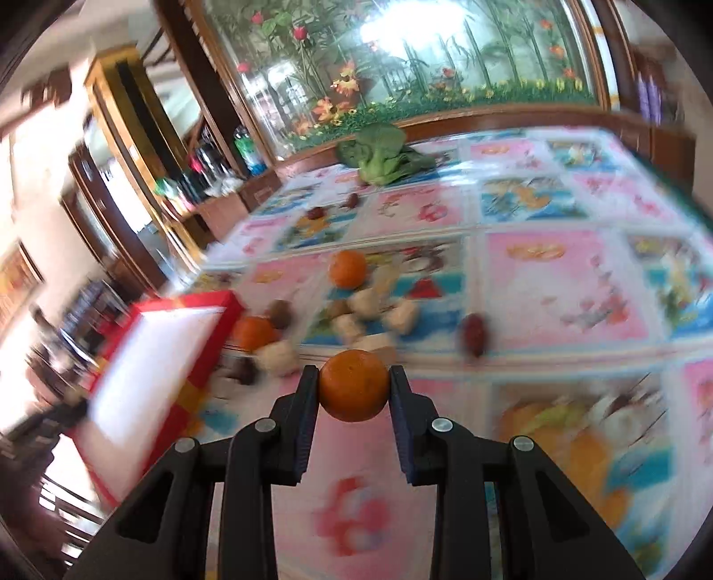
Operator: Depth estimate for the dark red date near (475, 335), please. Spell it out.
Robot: fifteen centimetres
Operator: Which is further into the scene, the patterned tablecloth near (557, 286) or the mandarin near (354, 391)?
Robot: the patterned tablecloth
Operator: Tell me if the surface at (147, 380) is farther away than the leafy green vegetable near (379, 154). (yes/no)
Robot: no
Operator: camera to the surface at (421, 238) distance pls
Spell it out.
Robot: twenty-six centimetres
